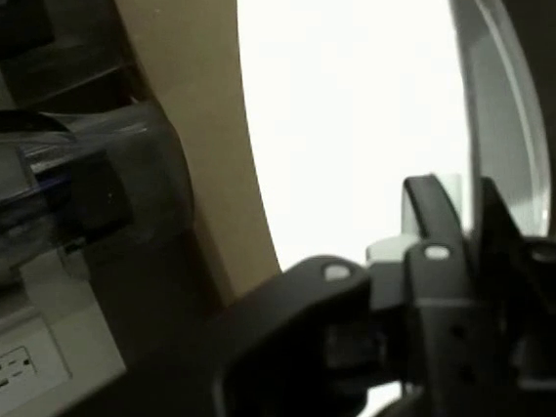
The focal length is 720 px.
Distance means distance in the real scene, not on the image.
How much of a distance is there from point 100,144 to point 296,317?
0.56 m

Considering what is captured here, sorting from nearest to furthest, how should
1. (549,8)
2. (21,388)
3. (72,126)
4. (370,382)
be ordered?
(370,382) < (549,8) < (72,126) < (21,388)

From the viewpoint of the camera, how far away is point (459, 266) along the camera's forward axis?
0.410 feet

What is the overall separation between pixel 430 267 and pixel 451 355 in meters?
0.03

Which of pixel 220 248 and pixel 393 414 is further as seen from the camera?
pixel 220 248

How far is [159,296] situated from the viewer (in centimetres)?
76.9

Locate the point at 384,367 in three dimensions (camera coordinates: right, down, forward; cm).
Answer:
(1.8, 2.7, 12.4)

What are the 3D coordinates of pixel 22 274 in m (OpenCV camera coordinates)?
(-0.223, 0.058, 0.654)

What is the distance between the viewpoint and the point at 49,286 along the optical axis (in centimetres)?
69.0

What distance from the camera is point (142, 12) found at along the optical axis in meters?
0.60

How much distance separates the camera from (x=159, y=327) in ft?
2.53

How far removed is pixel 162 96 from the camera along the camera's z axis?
2.119 ft

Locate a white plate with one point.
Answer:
(350, 22)

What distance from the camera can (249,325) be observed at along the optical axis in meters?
0.11

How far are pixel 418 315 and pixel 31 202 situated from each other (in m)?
0.57

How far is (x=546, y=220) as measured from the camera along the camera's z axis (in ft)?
0.69

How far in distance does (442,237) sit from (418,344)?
44 millimetres

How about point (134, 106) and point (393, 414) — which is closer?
point (393, 414)
